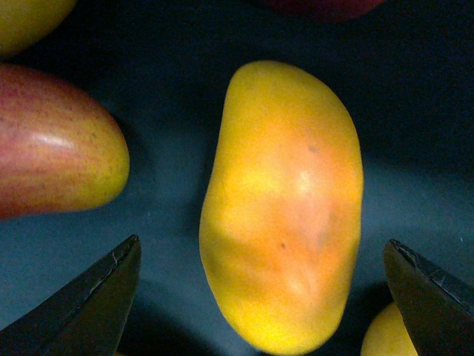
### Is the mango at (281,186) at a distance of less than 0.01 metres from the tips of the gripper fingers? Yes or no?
No.

